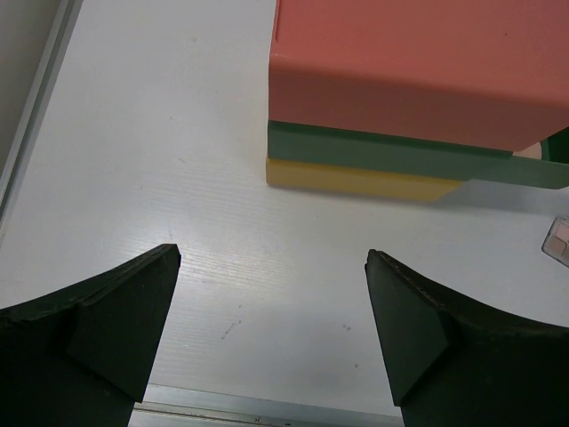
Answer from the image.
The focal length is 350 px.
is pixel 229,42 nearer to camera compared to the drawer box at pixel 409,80 no
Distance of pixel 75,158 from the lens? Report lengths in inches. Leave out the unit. 15.9
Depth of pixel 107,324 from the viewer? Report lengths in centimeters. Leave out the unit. 9.2
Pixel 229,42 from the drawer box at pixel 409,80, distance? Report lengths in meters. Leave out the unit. 0.324
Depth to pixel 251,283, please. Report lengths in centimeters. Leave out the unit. 38.3
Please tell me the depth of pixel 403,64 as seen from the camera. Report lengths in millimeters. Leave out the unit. 202
